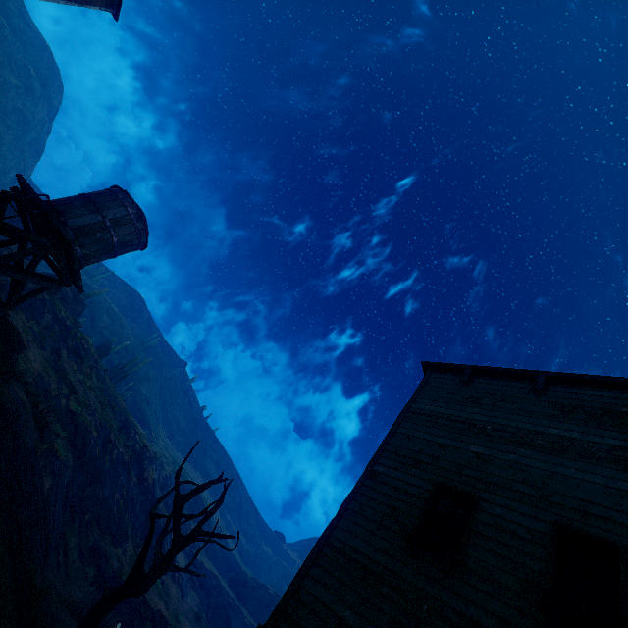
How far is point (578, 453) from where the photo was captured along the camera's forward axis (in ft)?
20.3

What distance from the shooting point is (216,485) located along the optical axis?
77.4m

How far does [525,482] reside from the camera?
19.8ft

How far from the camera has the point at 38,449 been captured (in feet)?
40.2

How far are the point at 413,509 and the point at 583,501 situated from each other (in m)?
2.87

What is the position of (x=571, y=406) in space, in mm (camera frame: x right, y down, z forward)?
(5922, 2132, 7219)

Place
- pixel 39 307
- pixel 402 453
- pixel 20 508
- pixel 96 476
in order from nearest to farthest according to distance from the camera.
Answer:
pixel 402 453, pixel 20 508, pixel 96 476, pixel 39 307

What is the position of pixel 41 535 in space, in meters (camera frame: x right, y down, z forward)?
(-9.50, 7.72, 10.95)

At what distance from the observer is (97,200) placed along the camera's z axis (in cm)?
1149

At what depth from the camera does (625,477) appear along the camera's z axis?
18.2ft

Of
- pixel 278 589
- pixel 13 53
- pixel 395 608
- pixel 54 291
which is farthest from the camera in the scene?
pixel 278 589

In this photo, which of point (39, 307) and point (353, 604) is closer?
point (353, 604)

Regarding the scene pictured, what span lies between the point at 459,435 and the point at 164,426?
73.5 m

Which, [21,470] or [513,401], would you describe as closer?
[513,401]

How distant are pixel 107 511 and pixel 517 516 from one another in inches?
918

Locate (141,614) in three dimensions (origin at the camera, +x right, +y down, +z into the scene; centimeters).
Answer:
(-947, 1654, 1727)

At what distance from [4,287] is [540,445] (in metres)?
27.1

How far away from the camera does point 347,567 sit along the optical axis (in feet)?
18.8

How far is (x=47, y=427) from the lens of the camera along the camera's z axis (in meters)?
13.2

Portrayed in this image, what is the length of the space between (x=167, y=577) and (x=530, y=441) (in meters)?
31.5

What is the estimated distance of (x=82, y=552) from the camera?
16219 mm

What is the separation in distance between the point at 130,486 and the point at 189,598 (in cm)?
1824

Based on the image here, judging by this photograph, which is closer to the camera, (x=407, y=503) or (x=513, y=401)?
(x=407, y=503)
